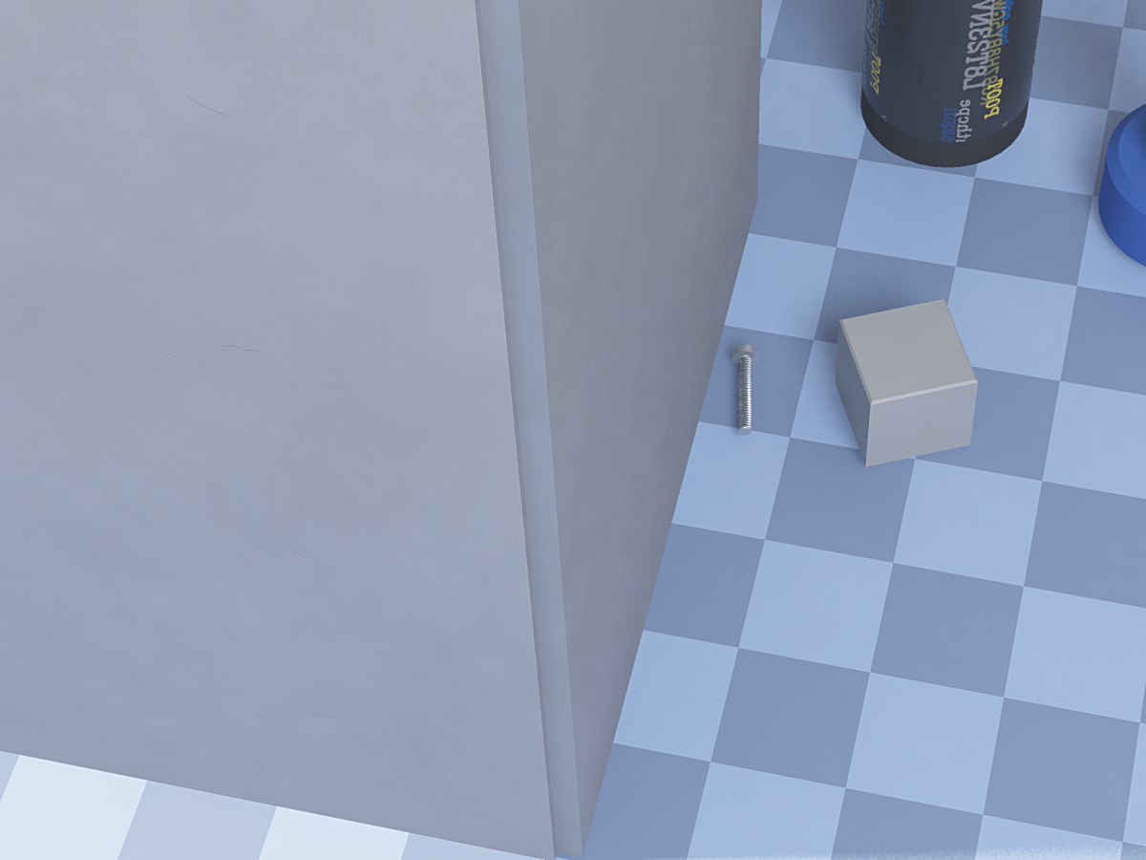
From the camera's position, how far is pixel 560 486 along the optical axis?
75.5 cm

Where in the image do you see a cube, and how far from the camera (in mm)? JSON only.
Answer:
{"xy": [905, 382], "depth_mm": 979}

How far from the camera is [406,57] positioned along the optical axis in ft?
2.028

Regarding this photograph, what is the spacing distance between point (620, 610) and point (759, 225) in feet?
0.738

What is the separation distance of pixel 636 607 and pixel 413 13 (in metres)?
0.373

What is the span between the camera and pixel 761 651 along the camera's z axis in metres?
0.962

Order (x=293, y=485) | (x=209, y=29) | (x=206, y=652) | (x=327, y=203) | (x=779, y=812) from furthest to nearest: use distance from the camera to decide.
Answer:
(x=779, y=812) → (x=206, y=652) → (x=293, y=485) → (x=327, y=203) → (x=209, y=29)

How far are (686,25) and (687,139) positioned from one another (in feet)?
0.166

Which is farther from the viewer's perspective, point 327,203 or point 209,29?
point 327,203

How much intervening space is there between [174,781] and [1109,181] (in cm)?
41.0

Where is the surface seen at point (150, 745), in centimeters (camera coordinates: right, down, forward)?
(-13.9, 10.4, 92.0)

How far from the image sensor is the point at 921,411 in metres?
0.985

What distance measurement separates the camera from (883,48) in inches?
41.61

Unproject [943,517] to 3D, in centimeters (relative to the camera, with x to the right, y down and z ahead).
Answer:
(13.2, 3.1, 99.2)

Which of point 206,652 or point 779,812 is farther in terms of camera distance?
point 779,812

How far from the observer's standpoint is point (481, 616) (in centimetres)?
80.3

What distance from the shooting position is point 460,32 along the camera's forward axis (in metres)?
0.607

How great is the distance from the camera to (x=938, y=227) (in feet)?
3.515
